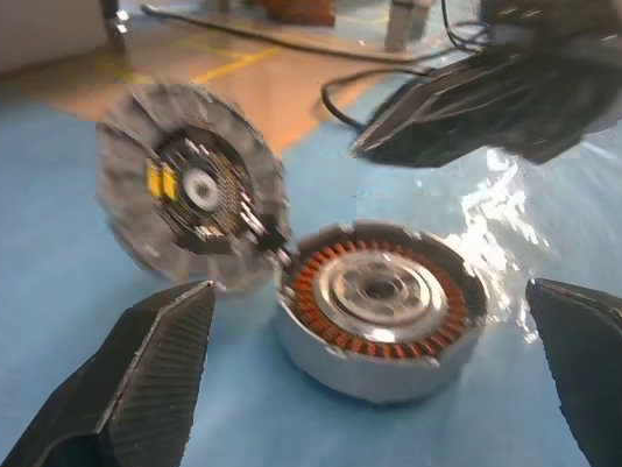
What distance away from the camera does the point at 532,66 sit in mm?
164

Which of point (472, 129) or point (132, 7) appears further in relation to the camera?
point (132, 7)

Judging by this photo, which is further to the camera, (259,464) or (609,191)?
(609,191)

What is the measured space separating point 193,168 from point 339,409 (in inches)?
4.58

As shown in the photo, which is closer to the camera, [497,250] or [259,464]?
[259,464]

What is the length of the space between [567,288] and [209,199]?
0.475 feet

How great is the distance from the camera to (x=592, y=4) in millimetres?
153

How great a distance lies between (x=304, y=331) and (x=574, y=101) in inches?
5.20

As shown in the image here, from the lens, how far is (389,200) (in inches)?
12.94

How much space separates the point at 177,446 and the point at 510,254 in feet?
0.822

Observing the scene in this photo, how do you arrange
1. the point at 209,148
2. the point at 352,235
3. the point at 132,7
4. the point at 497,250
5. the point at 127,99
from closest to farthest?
the point at 127,99, the point at 209,148, the point at 352,235, the point at 497,250, the point at 132,7

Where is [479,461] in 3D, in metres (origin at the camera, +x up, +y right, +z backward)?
(-0.085, 0.062, -0.163)

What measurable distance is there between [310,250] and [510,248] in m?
0.141

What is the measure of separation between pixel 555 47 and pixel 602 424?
13.4cm

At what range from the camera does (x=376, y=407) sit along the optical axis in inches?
7.18

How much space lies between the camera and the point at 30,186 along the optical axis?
30.4 centimetres

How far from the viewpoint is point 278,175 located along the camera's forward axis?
22.6 centimetres

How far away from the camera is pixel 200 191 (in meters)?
0.195

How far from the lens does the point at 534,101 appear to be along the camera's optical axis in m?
0.169

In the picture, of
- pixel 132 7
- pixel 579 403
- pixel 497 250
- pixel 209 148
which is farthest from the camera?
pixel 132 7

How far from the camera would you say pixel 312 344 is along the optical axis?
17.8 centimetres

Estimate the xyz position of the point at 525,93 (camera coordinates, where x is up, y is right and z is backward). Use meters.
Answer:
(0.051, 0.079, -0.167)

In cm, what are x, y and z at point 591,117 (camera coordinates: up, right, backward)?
(4.3, 10.4, -16.9)
